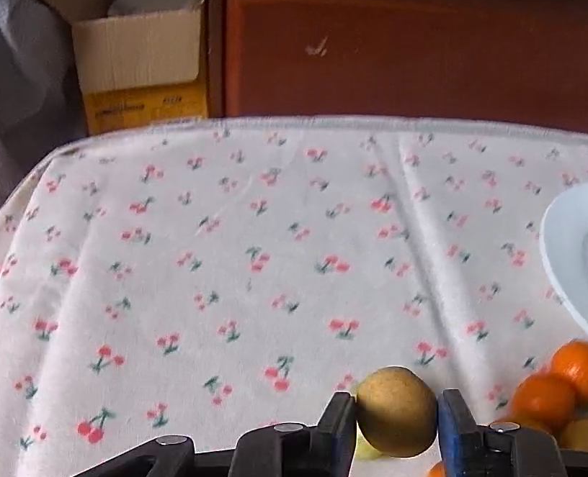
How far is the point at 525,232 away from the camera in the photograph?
1.052 feet

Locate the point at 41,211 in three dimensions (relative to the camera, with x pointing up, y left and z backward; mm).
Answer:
(19, 166, -324)

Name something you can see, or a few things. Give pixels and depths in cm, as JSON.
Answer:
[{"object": "white plate", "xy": [566, 238], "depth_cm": 30.0}, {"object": "round brown fruit", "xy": [397, 408], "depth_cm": 13.6}, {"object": "brown wooden cabinet", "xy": [457, 44], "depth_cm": 35.7}, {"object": "cardboard box", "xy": [141, 66], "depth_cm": 47.4}, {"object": "cloth-covered table", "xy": [185, 246], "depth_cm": 30.3}]

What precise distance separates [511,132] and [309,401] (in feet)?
0.958

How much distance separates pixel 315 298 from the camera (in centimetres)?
27.5

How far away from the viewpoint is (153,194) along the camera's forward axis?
1.110 ft

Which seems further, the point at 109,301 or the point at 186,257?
the point at 186,257

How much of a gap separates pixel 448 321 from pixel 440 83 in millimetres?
200

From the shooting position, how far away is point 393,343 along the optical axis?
0.828ft

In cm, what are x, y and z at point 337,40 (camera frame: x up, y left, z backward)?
(13.7, -2.6, -35.3)

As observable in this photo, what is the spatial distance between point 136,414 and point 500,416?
0.529ft

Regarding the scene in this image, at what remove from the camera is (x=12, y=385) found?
8.80 inches

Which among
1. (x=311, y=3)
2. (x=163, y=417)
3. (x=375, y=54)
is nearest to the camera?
(x=163, y=417)

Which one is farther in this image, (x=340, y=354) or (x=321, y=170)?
(x=321, y=170)

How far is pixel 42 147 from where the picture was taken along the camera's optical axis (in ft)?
1.654

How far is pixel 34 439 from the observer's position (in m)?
0.203

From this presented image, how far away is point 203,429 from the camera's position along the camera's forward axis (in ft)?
0.703

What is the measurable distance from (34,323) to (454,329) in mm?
216
